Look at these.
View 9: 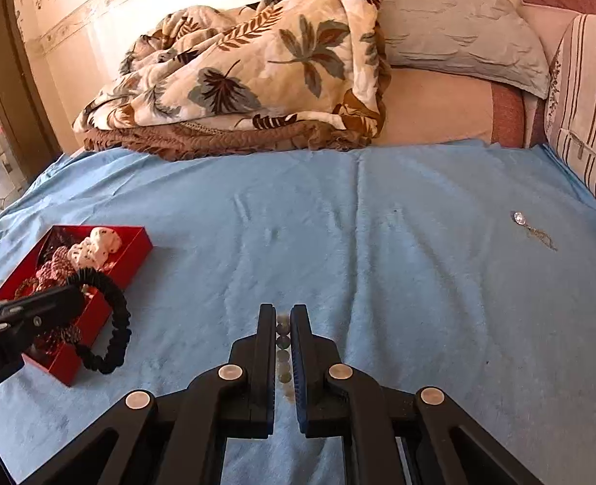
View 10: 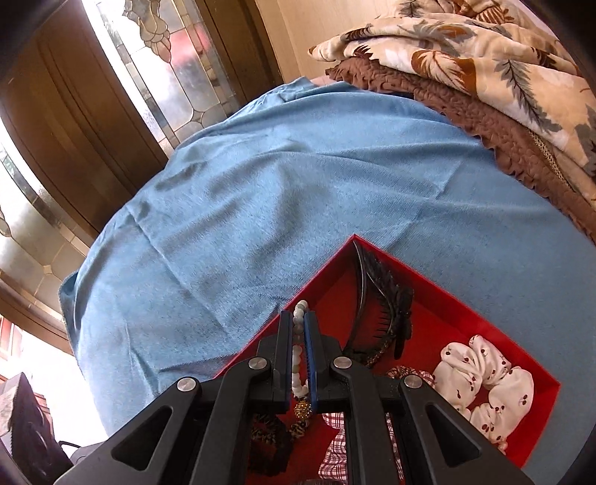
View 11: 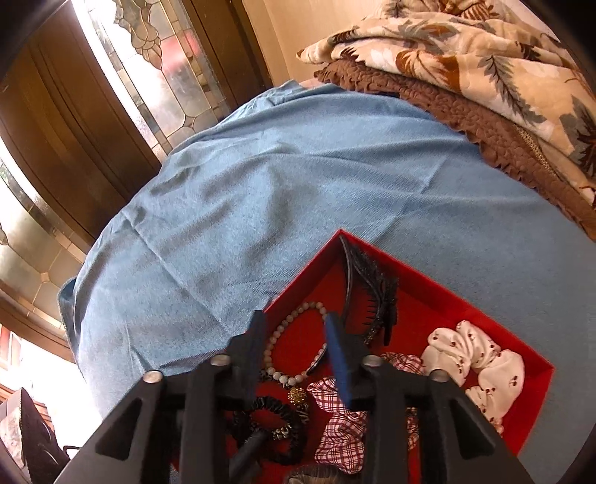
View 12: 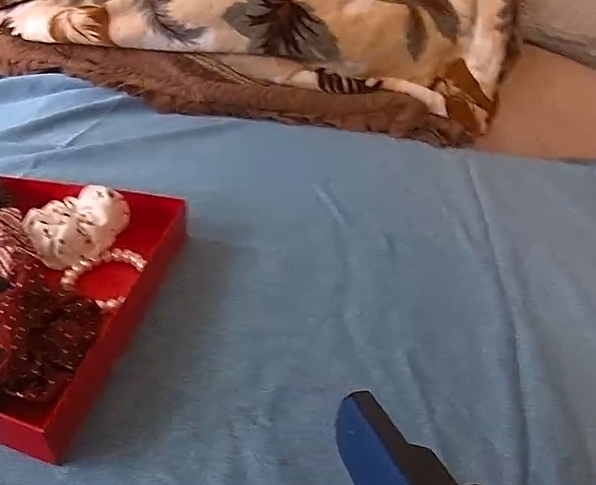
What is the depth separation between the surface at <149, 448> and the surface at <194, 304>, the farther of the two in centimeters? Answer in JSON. {"estimate_cm": 10.2}
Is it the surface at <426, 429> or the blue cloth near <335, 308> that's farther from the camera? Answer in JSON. {"estimate": "blue cloth near <335, 308>"}
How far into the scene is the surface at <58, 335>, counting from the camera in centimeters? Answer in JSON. {"estimate_cm": 25.0}
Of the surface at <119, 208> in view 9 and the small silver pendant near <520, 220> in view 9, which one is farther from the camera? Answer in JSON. {"estimate": "surface at <119, 208> in view 9"}
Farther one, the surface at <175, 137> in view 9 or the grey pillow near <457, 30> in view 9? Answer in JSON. {"estimate": "surface at <175, 137> in view 9"}
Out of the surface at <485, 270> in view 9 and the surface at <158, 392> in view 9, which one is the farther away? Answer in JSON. {"estimate": "surface at <485, 270> in view 9"}
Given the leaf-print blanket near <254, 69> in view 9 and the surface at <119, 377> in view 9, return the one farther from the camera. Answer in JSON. {"estimate": "leaf-print blanket near <254, 69> in view 9"}
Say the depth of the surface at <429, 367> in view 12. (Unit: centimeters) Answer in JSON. {"estimate_cm": 31.8}
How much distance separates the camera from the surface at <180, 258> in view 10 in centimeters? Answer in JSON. {"estimate_cm": 24.8}
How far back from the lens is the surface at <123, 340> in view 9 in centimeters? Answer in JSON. {"estimate_cm": 13.6}
